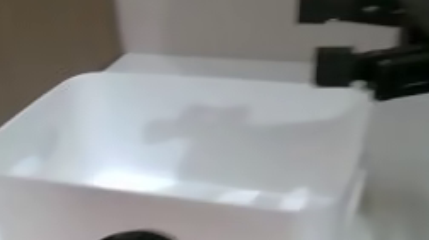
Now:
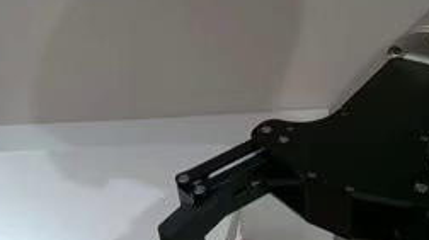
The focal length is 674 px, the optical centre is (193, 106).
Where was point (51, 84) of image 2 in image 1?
[183, 14]
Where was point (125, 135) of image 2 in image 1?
[250, 72]
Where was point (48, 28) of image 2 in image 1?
out of view
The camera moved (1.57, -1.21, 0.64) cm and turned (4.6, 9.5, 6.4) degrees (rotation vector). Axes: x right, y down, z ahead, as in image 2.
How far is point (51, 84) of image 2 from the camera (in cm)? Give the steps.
Match in image 1: (183, 14)
Lens distortion: small
With the camera's turn undone = (183, 14) rotated by (-4.6, -9.5, -6.4) degrees = (63, 76)
Shift in x = 63 − 51 = 12 px
Pixels from centre = 63 − 193 = -130 px
Depth = (focal length × move right − pixels from centre × move ahead) / shift = (674 × 1.57 − (-130) × 0.64) / 12 = (1058.18 − (-83.2)) / 12 = 1141.38 / 12 = 95.1 cm
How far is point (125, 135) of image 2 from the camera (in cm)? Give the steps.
Match in image 1: (250, 72)
Lens distortion: small
With the camera's turn undone = (250, 72) rotated by (-4.6, -9.5, -6.4) degrees = (137, 126)
Shift in x = 137 − 125 = 12 px
Pixels from centre = 137 − 193 = -56 px
Depth = (focal length × move right − pixels from centre × move ahead) / shift = (674 × 1.57 − (-56) × 0.64) / 12 = (1058.18 − (-35.84)) / 12 = 1094.02 / 12 = 91.2 cm
